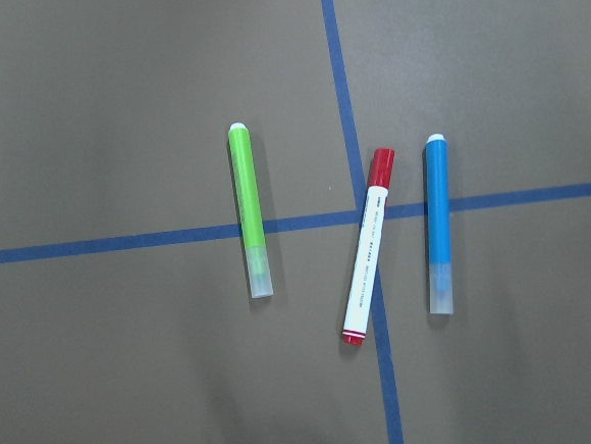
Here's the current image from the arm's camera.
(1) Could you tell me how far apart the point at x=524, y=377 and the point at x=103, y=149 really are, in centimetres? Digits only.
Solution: 35.3
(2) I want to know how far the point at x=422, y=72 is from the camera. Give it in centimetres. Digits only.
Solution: 38.4
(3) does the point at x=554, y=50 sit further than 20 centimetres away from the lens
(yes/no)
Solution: Yes.
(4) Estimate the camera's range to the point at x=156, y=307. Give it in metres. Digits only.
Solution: 0.342
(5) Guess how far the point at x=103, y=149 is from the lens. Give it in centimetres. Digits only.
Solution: 37.4
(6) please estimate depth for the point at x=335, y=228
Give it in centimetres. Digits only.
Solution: 35.4
